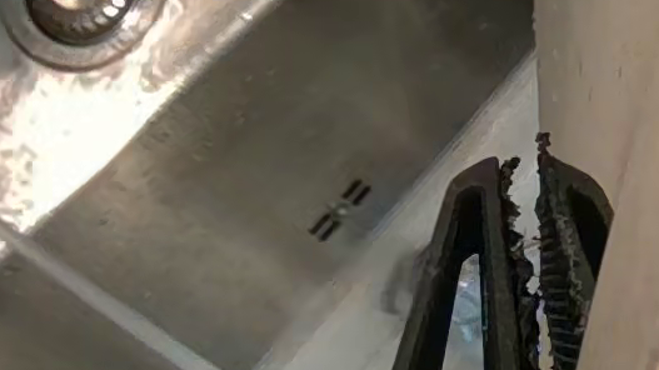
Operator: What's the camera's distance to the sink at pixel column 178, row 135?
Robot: The camera is 59.8 cm from the sink at pixel column 178, row 135.
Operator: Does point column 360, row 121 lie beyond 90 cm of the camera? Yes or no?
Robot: no
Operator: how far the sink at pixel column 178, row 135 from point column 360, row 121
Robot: Close to 13.1 cm.
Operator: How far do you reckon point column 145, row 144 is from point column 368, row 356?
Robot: About 21.9 cm apart.
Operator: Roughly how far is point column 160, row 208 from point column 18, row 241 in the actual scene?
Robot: That's roughly 9.5 cm.
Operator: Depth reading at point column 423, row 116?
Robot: Approximately 56.9 cm.
